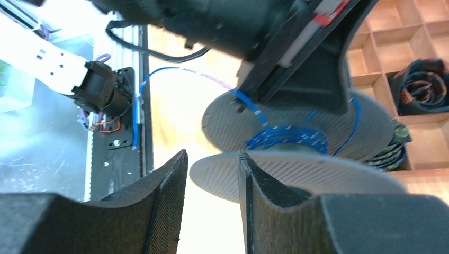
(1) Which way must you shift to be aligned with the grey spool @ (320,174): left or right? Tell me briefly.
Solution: right
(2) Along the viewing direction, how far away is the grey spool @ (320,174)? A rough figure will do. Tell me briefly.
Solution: Close to 0.16 meters.
